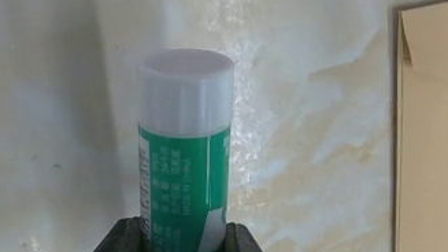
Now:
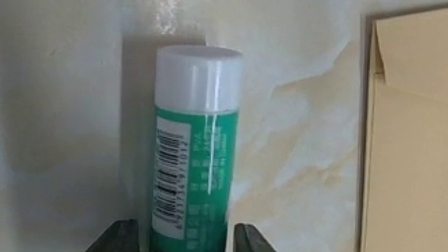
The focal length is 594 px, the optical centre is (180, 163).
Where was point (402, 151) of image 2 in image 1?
[432, 130]
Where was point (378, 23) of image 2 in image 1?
[404, 14]
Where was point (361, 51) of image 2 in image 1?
[389, 39]
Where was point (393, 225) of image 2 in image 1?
[427, 200]
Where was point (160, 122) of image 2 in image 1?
moved
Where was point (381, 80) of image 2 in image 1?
[408, 65]
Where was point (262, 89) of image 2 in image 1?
[298, 76]
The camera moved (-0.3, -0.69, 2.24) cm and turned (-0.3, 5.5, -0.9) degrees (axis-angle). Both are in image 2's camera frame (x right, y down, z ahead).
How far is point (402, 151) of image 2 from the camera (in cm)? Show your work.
Same point in image 1: (432, 130)
Lens distortion: small
With the camera's turn undone = (432, 130) rotated by (0.3, -5.5, 0.9) degrees = (368, 131)
Disparity in x = 368 - 402 = -34 px
Pixels from centre = 368 - 180 = 188 px
Depth = (focal length * move right - pixels from centre * move ahead) / disparity = (594 * (-0.3) - 188 * 2.24) / (-34) = (-178.2 - 421.12) / (-34) = -599.32 / (-34) = 17.6 cm
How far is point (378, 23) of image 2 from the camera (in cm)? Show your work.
Same point in image 1: (404, 14)
Lens distortion: small
With the camera's turn undone = (404, 14) rotated by (0.3, -5.5, 0.9) degrees = (343, 18)
Disparity in x = 343 - 378 = -35 px
Pixels from centre = 343 - 180 = 163 px
Depth = (focal length * move right - pixels from centre * move ahead) / disparity = (594 * (-0.3) - 163 * 2.24) / (-35) = (-178.2 - 365.12) / (-35) = -543.32 / (-35) = 15.5 cm
